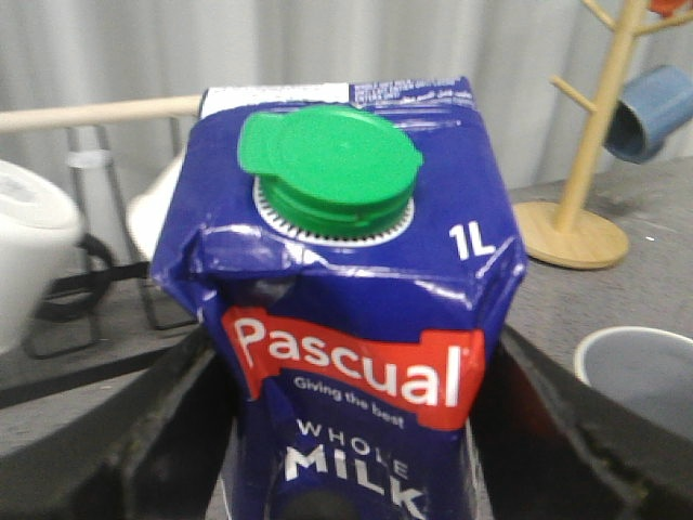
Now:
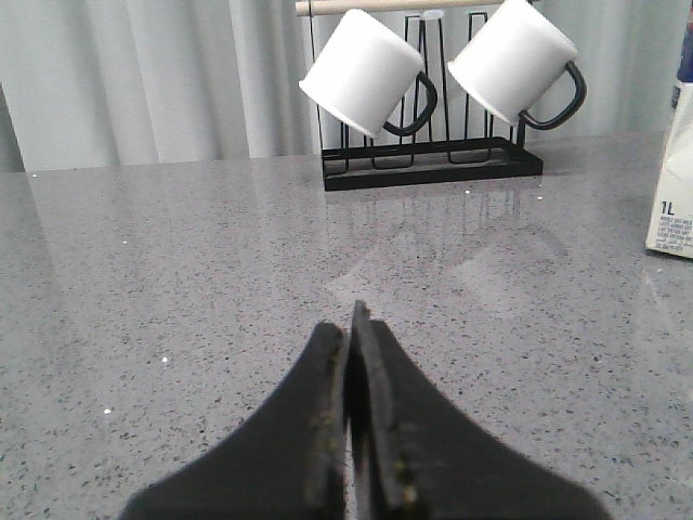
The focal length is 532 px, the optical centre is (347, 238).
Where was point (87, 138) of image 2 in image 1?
out of view
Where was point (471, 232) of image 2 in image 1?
out of view
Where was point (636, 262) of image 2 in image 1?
out of view
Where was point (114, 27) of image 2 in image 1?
out of view
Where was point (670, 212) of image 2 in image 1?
out of view
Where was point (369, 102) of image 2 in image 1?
out of view
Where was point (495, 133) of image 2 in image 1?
hidden
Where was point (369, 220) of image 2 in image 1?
out of view
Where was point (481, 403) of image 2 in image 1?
out of view
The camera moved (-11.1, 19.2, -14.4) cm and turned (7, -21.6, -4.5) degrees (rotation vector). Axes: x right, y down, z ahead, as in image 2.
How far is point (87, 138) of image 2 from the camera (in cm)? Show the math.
In image 1: out of view, so can't triangulate
Depth by eye ≈ 68.8 cm
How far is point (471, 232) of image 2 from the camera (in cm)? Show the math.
In image 1: out of view, so can't triangulate
Depth by eye ≈ 42.4 cm
